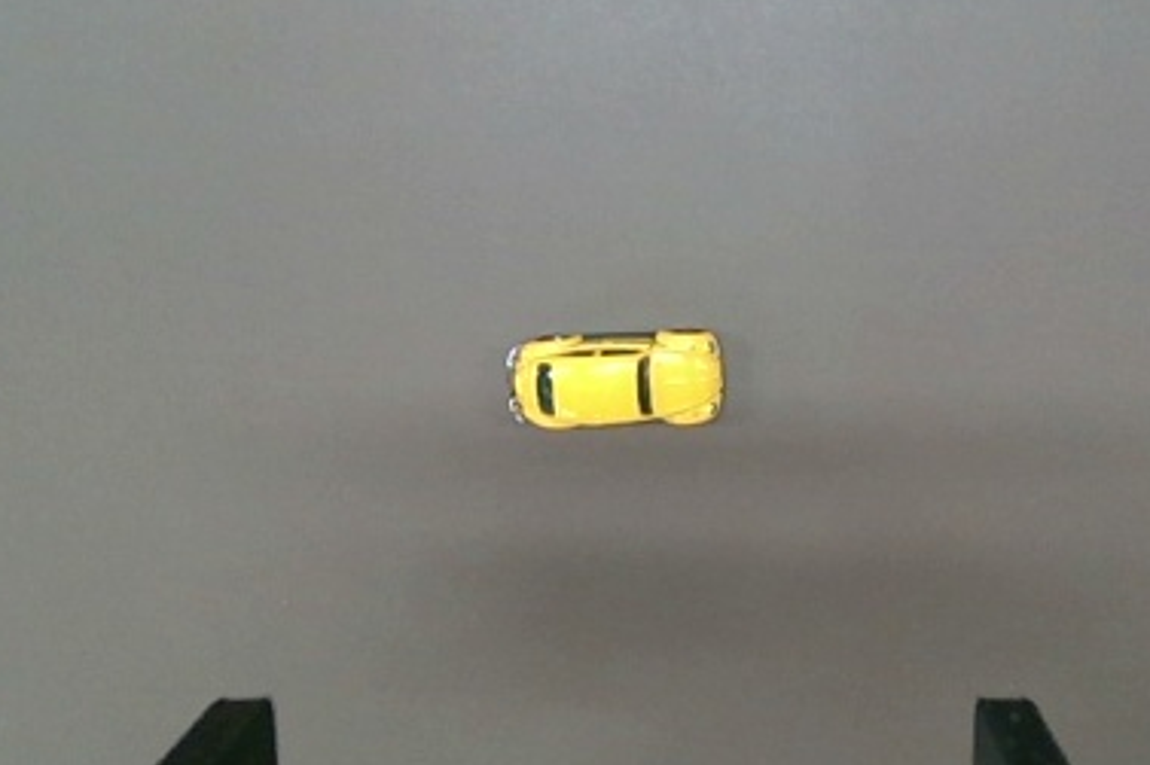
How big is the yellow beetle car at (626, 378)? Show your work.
Physical span: about 10.6 cm
Opposite edges: (511, 382), (721, 376)
Span in the image = sqrt((721 - 511)^2 + (382 - 376)^2) = 210 px
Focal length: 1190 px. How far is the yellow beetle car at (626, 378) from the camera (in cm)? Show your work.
Depth = focal length * physical span / span in the image = 1190 * 10.6 / 210 = 60.1 cm
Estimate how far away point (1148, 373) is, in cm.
60.5
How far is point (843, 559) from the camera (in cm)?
62.4
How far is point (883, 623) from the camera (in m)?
0.63
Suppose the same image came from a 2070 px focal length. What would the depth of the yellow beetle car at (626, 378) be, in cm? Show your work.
Depth = focal length * physical span / span in the image = 2070 * 10.6 / 210 = 104.5 cm
